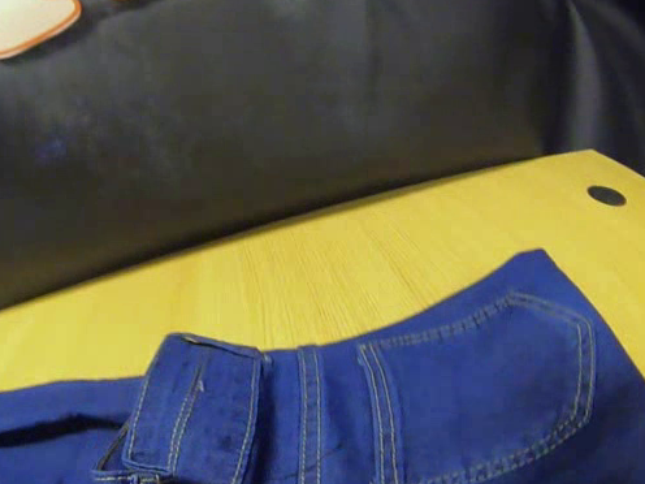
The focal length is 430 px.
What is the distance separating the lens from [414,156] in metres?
0.547

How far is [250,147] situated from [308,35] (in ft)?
0.574

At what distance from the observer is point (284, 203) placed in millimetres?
529

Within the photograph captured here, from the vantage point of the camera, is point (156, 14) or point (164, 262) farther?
point (164, 262)

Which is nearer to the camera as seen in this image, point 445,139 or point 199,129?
point 199,129

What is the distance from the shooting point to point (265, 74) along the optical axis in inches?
17.44

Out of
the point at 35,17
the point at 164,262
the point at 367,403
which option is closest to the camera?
the point at 367,403

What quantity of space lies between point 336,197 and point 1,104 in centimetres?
42.1

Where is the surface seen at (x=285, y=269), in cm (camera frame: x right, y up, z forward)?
(-4.0, -3.4, 44.7)

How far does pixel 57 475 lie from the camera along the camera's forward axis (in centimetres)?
19.0

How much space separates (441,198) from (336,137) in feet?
0.528

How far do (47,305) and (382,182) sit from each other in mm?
495

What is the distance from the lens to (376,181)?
1.803 feet

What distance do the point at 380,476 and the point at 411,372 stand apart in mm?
75

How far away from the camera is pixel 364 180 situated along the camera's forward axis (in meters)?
0.543

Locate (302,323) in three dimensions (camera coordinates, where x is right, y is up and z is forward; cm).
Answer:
(-1.6, -7.8, 35.3)

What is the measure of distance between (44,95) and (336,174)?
1.170 feet

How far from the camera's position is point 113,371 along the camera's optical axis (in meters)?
0.323

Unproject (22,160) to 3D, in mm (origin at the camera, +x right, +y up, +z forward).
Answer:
(-328, 126, 387)

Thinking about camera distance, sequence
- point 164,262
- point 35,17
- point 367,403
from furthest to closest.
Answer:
point 164,262 > point 35,17 > point 367,403

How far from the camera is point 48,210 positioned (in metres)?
0.431

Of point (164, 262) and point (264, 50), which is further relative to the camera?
point (164, 262)

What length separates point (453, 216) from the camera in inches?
19.34
